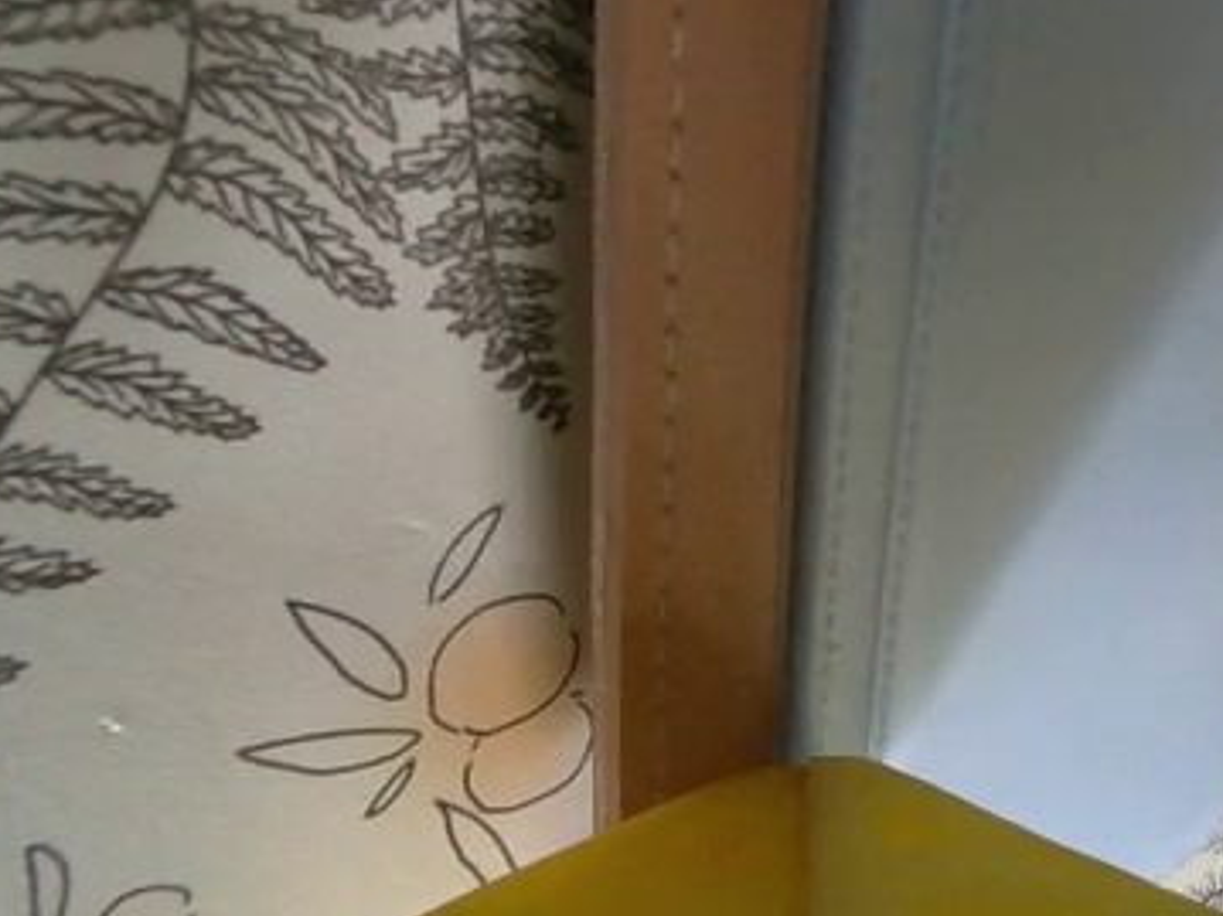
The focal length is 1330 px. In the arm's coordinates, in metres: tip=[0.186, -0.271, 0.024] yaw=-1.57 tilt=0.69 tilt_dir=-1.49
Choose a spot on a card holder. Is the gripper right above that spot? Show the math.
Card holder: pixel (1149, 280)
Going straight down, the gripper lands at: (724, 758)
Error right in the image ≈ 0.033 m
Error up in the image ≈ 0.034 m
Image right, in the arm's axes = (cos(yaw), sin(yaw)) = (cos(-1.57), sin(-1.57)) = (0.001, -1.000)
Image up, in the arm's axes = (-sin(yaw), cos(yaw)) = (1.000, 0.001)
Move = error right × image right + error up × image up = 0.033 × (0.001, -1.000) + 0.034 × (1.000, 0.001) = (0.034, -0.033) m
Target = tip + move = (0.186, -0.271) + (0.034, -0.033) = (0.220, -0.304) m
Length of the move = √(0.034² + (-0.033)²) = 0.047 m
Lined up (within 0.02 m)? 0.047 ≥ 0.02, so no
